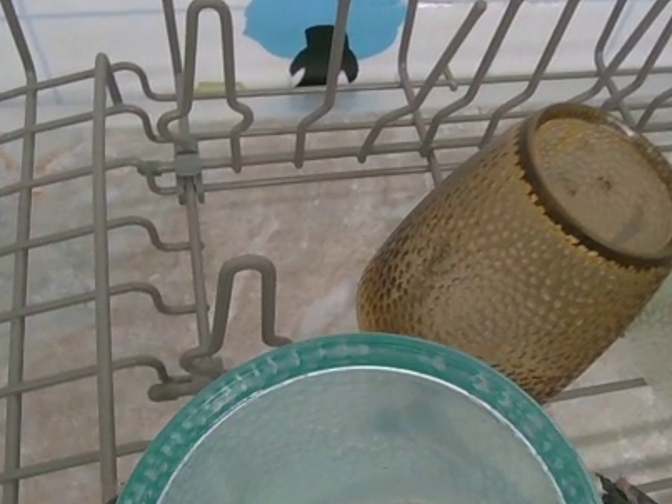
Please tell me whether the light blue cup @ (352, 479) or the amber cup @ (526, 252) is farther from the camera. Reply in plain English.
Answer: The amber cup is more distant.
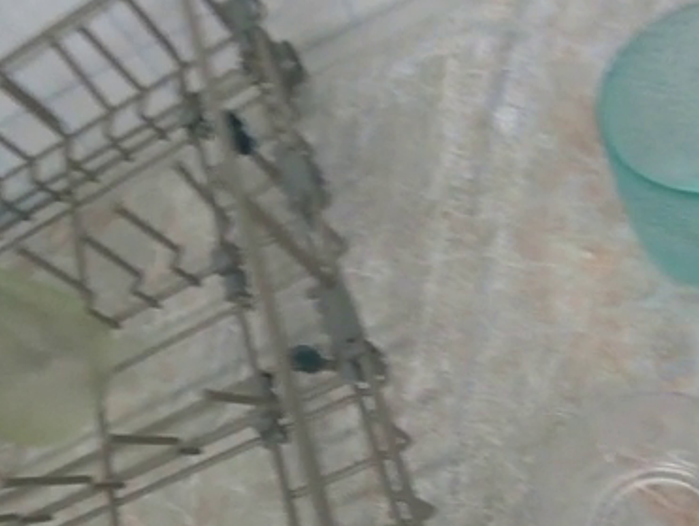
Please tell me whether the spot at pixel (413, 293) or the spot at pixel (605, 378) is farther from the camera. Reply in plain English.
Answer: The spot at pixel (413, 293) is more distant.
